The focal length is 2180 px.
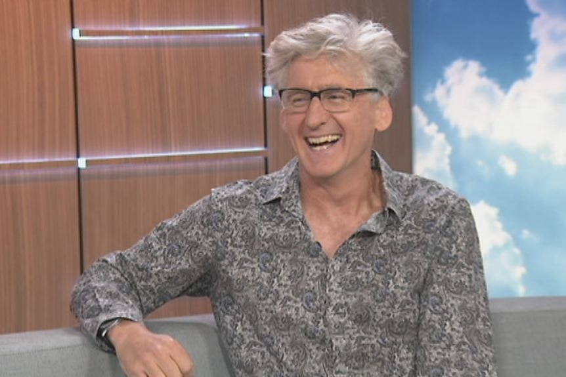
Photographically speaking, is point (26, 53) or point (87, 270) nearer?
point (87, 270)

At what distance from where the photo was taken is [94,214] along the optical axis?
7664 millimetres

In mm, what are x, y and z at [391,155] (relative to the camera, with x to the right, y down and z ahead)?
(437, -132, 8781)

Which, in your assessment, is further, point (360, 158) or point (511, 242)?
point (511, 242)

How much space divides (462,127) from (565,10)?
0.70 m

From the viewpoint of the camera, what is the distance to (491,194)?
8562mm

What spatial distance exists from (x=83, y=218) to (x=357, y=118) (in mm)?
3666

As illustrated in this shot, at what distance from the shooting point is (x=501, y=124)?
27.9 ft

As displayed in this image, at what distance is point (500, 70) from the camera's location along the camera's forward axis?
8.48 meters

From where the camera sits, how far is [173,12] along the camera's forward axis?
7.85 m

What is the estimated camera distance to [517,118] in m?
8.45

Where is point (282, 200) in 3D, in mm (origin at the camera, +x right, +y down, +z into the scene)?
(-1, 22, 4094)

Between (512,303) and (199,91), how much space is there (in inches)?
150

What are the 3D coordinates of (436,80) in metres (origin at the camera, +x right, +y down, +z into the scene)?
(0.61, -0.43, 8.73)

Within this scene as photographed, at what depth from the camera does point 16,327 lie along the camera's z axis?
7418 mm

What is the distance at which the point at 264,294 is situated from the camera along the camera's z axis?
397 cm

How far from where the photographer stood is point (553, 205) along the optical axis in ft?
27.5

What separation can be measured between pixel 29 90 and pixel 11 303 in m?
0.72

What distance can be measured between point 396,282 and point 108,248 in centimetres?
389

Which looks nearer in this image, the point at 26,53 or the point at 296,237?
the point at 296,237

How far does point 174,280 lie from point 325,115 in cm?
41
